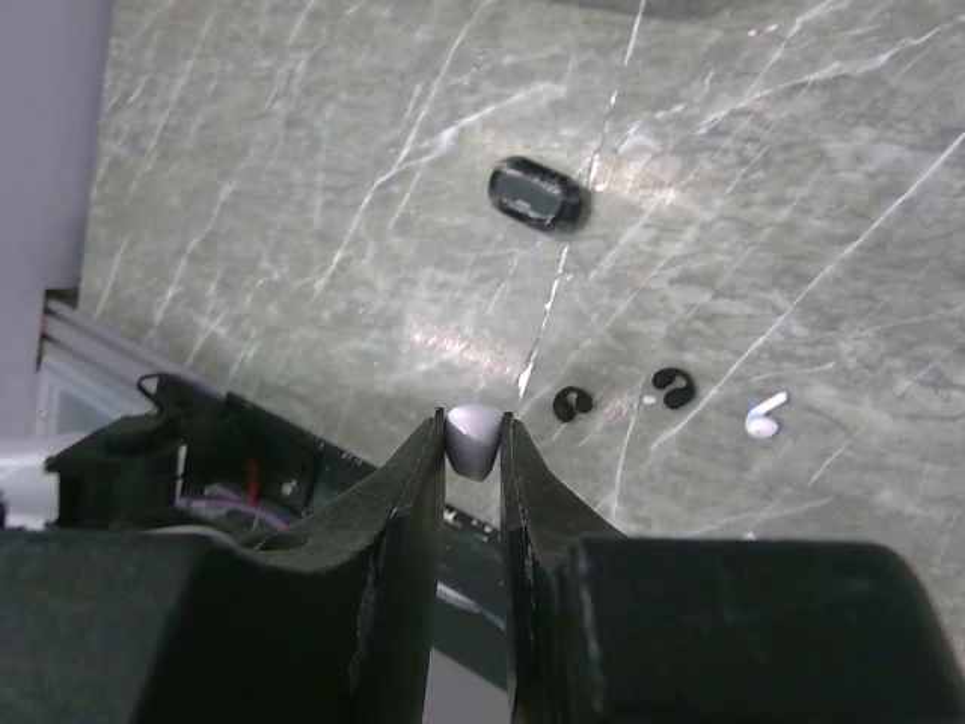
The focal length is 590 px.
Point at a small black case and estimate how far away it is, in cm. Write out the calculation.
Position in the image: (540, 196)
Endpoints: (492, 176), (583, 216)
Size in pixels = √((583 − 492)² + (216 − 176)²) = 99 px
Real size ≈ 6.6 cm
Depth = focal length × real size ÷ size in pixels = 590 × 6.6 ÷ 99 = 39.3 cm
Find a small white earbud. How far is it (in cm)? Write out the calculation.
Position in the image: (762, 429)
Endpoints: (757, 438), (771, 397)
Size in pixels = √((771 − 757)² + (438 − 397)²) = 43 px
Real size ≈ 2.6 cm
Depth = focal length × real size ÷ size in pixels = 590 × 2.6 ÷ 43 = 35.7 cm
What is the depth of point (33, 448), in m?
0.410
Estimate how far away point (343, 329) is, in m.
0.485
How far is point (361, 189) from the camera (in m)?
0.464
